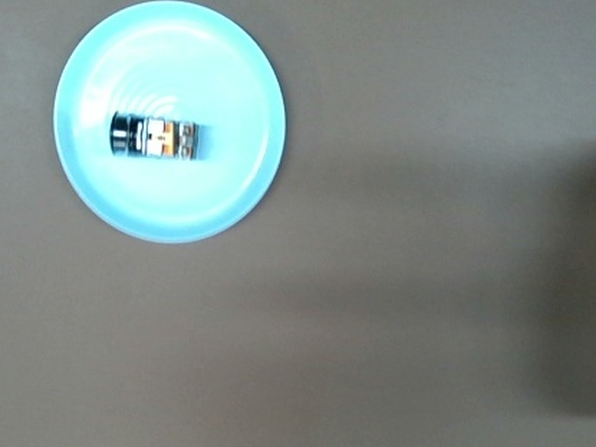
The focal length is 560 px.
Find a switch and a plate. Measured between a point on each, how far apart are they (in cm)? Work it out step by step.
Switch: pixel (158, 137), depth ≈ 42.6 cm
Plate: pixel (200, 59), depth ≈ 44.2 cm
Gap across the image ≈ 7.3 cm
Depth gap = 44.2 − 42.6 = 1.6 cm
Total distance = √(gap across the image² + depth gap²) = √(7.3² + 1.6²) = 7.5 cm
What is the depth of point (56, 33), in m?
0.441
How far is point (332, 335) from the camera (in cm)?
50.8
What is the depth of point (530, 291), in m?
0.496
